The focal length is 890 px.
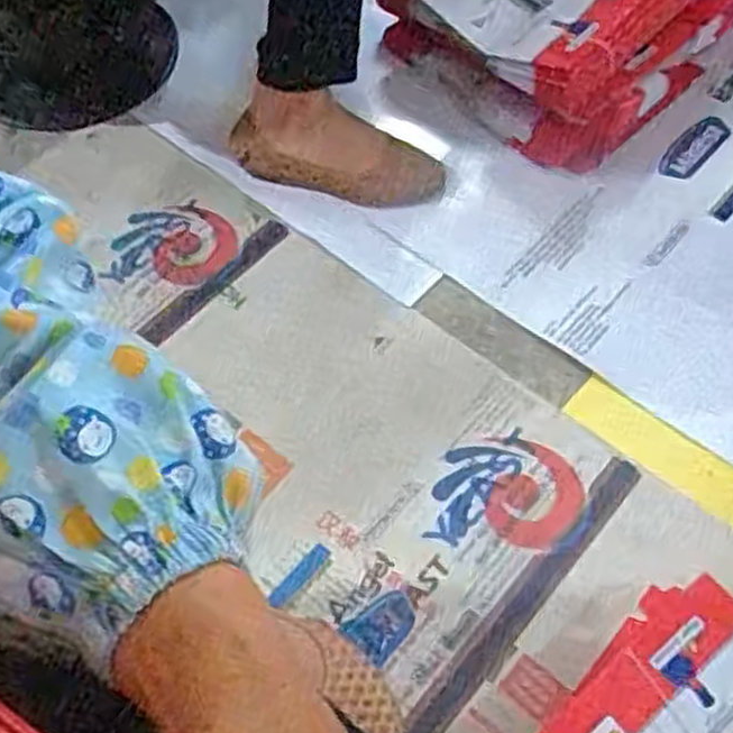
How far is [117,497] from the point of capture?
26.7 cm

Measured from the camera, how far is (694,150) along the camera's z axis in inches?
38.47

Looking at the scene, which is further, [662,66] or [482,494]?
[662,66]

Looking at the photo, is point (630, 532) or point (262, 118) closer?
point (630, 532)

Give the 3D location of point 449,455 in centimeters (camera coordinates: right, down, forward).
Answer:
(7.5, 8.0, 80.2)

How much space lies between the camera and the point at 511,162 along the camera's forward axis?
981 millimetres

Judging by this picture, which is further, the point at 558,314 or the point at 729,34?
the point at 729,34

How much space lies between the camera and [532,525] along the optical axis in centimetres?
76.2

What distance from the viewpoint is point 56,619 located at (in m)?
0.28

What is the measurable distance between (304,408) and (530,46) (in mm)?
440

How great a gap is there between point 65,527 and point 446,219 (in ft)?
2.33

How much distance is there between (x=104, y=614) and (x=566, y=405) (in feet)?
2.02

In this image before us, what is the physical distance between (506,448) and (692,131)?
45.5 centimetres

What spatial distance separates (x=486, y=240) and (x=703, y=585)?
397 millimetres

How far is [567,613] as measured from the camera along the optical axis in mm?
721

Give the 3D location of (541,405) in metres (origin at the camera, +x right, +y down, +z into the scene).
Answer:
(0.162, 0.037, 0.825)

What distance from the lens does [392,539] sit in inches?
29.89

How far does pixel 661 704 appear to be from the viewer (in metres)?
0.64

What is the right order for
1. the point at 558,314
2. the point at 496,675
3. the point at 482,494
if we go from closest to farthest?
1. the point at 496,675
2. the point at 482,494
3. the point at 558,314

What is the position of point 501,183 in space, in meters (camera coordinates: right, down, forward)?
(0.148, -0.200, 0.976)

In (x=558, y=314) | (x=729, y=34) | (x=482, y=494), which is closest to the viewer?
(x=482, y=494)

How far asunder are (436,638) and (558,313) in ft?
1.10

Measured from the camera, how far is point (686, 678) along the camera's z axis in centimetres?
65.1
